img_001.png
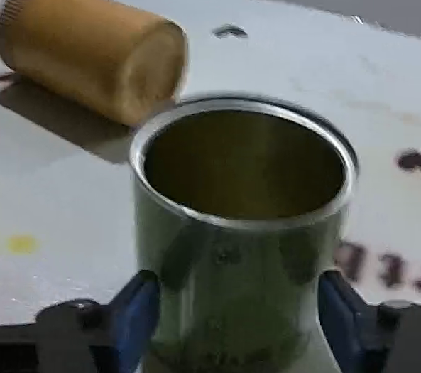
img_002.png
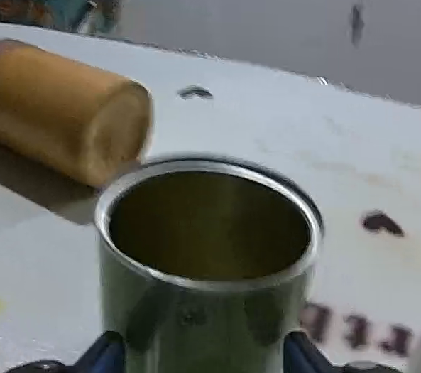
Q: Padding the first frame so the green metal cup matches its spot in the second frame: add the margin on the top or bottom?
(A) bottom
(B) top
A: B
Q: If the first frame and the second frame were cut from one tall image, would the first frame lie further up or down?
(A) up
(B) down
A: B
